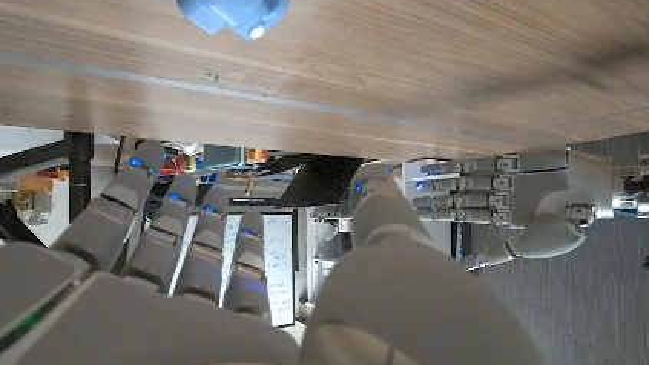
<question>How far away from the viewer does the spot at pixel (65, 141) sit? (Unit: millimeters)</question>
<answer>It's roughly 540 millimeters from the lens.</answer>
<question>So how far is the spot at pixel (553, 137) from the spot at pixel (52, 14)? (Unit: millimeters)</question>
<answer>Looks like 880 millimeters.</answer>
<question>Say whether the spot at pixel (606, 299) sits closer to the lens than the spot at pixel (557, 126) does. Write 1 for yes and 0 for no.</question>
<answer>0</answer>
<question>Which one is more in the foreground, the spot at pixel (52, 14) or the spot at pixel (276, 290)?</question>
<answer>It looks like the spot at pixel (52, 14) is nearer.</answer>
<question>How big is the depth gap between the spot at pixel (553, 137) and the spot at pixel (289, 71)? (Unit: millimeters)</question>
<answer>About 453 millimeters.</answer>
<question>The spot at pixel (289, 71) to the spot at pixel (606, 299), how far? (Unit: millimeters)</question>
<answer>Close to 2032 millimeters.</answer>
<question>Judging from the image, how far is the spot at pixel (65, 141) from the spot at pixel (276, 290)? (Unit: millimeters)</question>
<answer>Straight line: 1662 millimeters.</answer>
